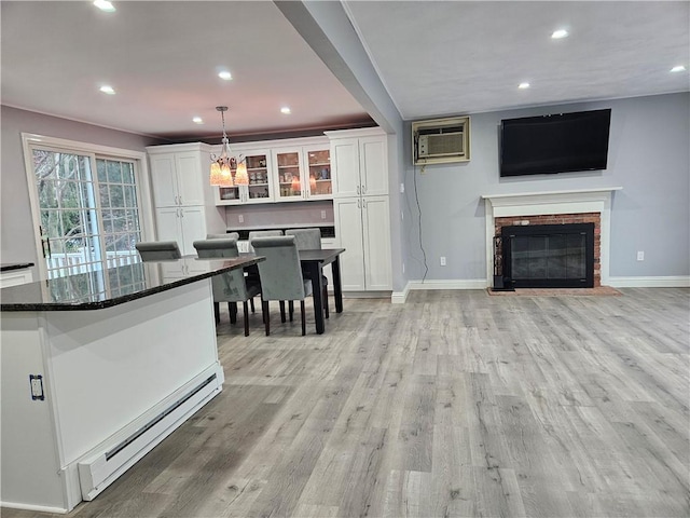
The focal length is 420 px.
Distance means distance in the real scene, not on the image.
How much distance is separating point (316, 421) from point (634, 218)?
500cm

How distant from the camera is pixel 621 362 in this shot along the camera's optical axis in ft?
9.81

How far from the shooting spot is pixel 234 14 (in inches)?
98.1

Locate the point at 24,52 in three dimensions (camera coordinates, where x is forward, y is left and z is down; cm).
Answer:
(291, 220, -142)

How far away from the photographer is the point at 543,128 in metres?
5.34

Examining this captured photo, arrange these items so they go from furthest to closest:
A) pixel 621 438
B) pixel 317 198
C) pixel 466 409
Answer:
pixel 317 198 > pixel 466 409 > pixel 621 438

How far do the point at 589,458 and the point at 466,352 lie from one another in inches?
57.6

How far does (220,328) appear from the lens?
4.51 m

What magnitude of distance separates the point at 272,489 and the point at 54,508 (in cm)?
88

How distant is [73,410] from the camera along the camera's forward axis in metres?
1.77

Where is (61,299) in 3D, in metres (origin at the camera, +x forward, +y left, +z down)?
(1.64, 1.10, 0.16)

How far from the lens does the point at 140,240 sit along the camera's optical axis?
6.11 m

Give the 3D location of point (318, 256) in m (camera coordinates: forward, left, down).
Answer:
(4.23, 0.26, -0.03)

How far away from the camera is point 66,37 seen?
2.71m

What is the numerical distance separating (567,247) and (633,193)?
100 centimetres

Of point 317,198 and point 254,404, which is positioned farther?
point 317,198

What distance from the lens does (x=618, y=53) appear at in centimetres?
354

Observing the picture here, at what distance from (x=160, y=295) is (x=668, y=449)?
260 centimetres

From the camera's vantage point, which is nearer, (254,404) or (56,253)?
(254,404)

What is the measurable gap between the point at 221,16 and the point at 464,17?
152cm

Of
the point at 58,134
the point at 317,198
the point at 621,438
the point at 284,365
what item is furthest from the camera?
the point at 317,198

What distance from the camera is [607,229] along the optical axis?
17.6 feet

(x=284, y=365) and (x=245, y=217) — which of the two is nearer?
(x=284, y=365)
